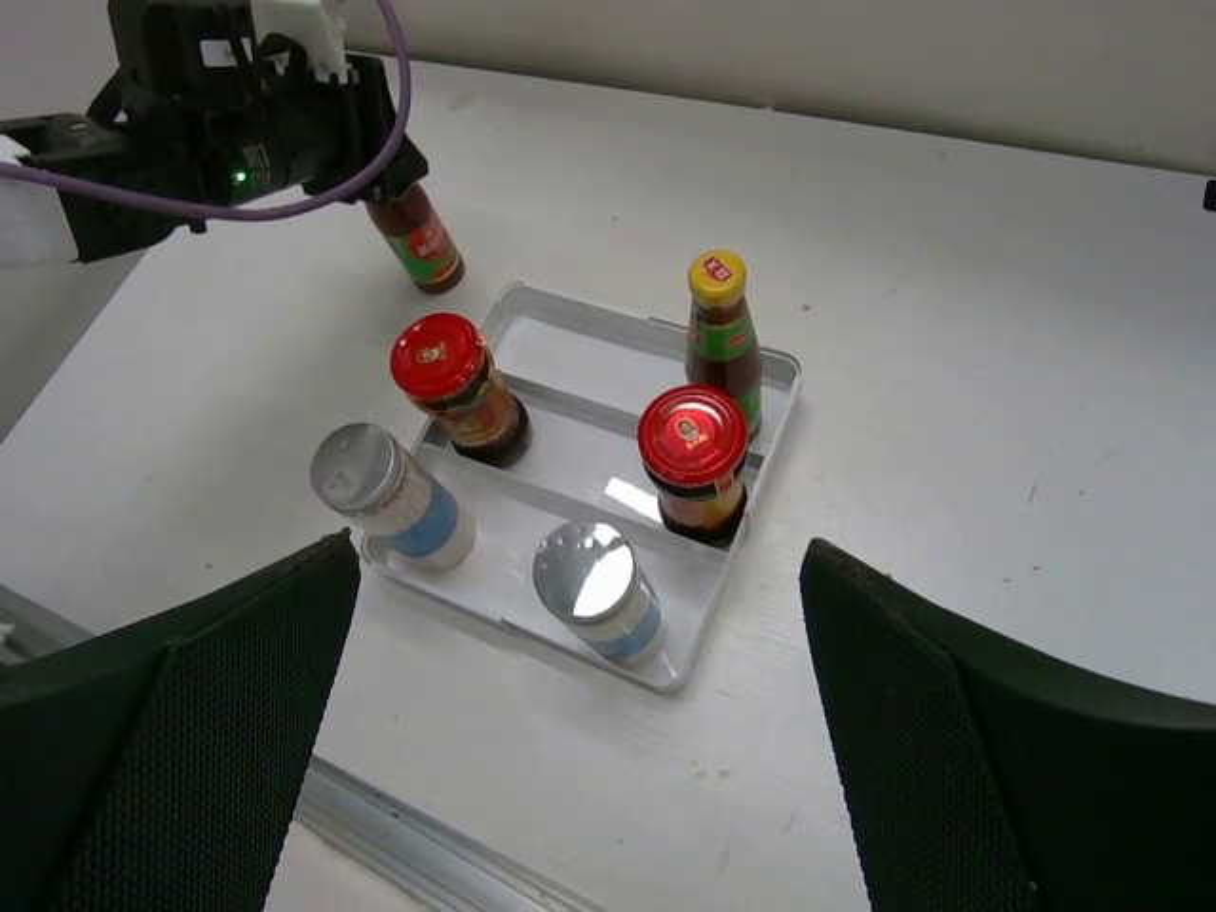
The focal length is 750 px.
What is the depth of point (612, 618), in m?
0.407
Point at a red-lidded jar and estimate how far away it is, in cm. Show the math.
Location: (694, 428)
Edges: (645, 465), (743, 465)
Apparent size = 743 - 645 = 98 px
Real size ≈ 5.8 cm
Depth = focal length * real size / apparent size = 750 * 5.8 / 98 = 44.4 cm
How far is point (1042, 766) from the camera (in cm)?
6.6
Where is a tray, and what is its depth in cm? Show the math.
Location: (584, 365)
Edges: (517, 632), (647, 319)
Apparent size = sqrt((647 - 517)^2 + (632 - 319)^2) = 339 px
Real size ≈ 27.0 cm
Depth = focal length * real size / apparent size = 750 * 27.0 / 339 = 59.7 cm
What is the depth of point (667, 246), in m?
0.685
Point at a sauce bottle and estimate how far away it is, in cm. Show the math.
Location: (724, 361)
Edges: (688, 344), (757, 344)
Apparent size = 757 - 688 = 69 px
Real size ≈ 4.4 cm
Depth = focal length * real size / apparent size = 750 * 4.4 / 69 = 47.8 cm
